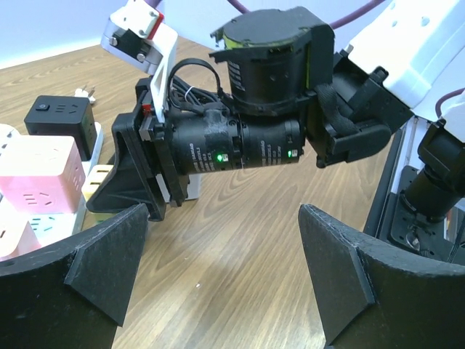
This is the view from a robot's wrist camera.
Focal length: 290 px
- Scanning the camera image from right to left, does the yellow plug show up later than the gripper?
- yes
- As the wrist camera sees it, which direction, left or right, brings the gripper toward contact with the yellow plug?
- left
